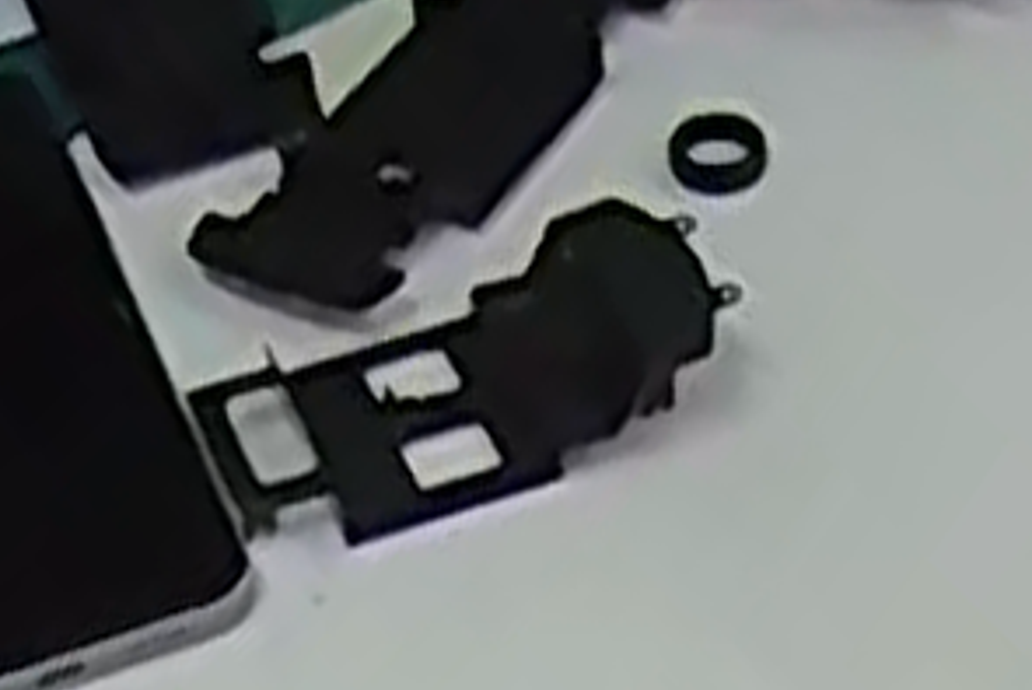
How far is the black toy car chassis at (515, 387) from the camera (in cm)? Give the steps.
Endpoints: (241, 519), (732, 288)
Actual size ≈ 10.0 cm
Size in the image = sqrt((732 - 241)^2 + (519 - 288)^2) = 543 px
Focal length ≈ 2690 px
Distance from the camera = focal length * actual size / size in the image = 2690 * 10.0 / 543 = 49.5 cm
